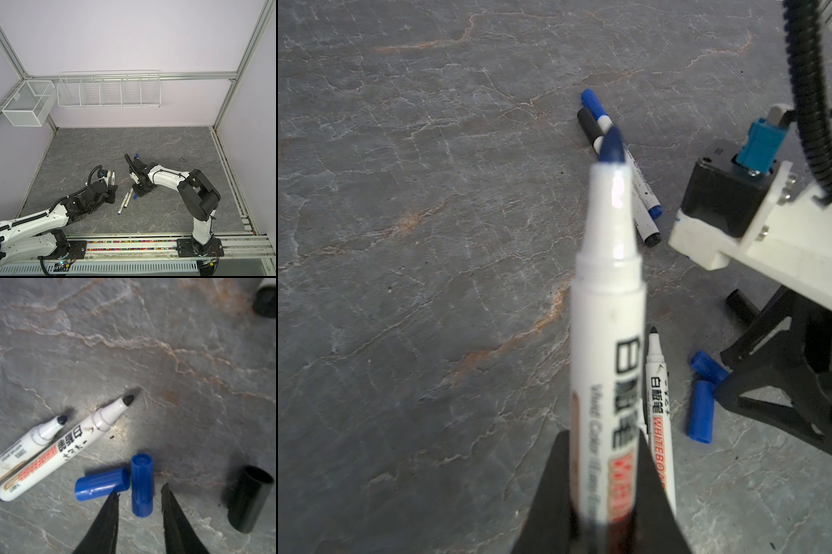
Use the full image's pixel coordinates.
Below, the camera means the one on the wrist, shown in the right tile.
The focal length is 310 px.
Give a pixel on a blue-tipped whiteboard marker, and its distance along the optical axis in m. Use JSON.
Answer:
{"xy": [606, 312], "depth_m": 0.051}

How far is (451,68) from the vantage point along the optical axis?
291mm

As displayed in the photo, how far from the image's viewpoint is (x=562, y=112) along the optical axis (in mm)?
292

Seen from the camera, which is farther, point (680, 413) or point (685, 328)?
point (685, 328)

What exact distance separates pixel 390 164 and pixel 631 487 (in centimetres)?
25.2

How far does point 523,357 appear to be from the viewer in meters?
0.20

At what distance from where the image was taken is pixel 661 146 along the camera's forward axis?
0.30 meters

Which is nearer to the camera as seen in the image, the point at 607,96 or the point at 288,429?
the point at 288,429

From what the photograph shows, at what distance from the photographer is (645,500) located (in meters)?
0.06

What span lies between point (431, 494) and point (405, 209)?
16.4 centimetres

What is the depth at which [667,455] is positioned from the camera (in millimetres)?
176

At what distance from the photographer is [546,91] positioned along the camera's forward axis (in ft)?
0.98

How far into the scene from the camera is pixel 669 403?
20.1 cm

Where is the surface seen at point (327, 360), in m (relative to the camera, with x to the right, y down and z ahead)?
(-0.122, 0.042, 0.187)

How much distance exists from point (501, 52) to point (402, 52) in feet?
0.28

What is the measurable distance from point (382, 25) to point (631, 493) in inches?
15.10

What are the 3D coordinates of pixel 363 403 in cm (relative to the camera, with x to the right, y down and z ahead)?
(-10.0, 6.3, 18.1)

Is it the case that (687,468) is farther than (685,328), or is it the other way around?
(685,328)

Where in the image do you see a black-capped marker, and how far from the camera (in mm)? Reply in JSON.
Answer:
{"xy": [586, 126], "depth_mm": 278}
